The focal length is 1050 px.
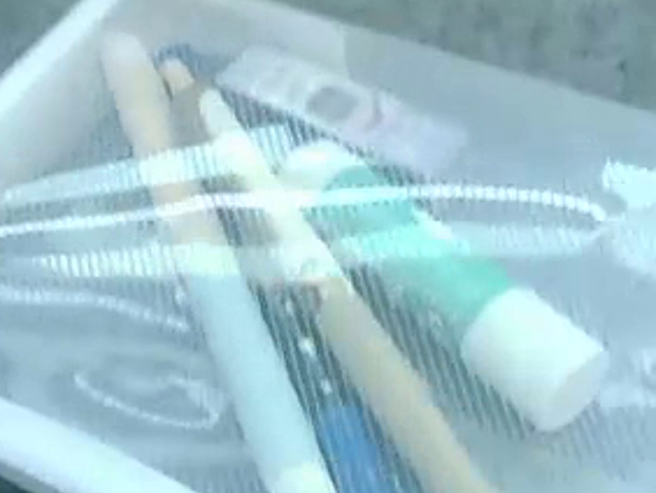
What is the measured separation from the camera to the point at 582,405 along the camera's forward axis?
0.217m

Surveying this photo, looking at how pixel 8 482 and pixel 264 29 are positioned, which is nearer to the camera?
pixel 8 482

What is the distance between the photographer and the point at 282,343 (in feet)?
0.779

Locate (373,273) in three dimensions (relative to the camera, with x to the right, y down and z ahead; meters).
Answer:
(0.011, 0.006, 0.248)

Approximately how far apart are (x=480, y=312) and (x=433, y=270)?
17 millimetres

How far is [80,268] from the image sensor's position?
26.1 cm

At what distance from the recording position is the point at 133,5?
1.078 feet

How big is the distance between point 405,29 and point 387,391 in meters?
0.130

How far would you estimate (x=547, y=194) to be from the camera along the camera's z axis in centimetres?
26.1

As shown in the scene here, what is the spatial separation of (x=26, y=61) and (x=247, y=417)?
14.2 centimetres

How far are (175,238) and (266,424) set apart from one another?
0.203 feet

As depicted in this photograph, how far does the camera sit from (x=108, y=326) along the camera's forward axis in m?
0.247

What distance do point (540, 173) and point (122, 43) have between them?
0.128 m

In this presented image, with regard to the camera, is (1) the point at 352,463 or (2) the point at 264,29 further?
(2) the point at 264,29

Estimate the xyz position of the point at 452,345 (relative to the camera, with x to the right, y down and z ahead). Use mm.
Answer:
(27, 22, 231)

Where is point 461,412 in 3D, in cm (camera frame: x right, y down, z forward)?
(2.8, 3.5, 21.9)

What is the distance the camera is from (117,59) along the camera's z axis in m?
0.314

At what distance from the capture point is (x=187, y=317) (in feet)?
0.807

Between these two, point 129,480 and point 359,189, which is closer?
point 129,480

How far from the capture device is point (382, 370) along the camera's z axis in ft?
0.750
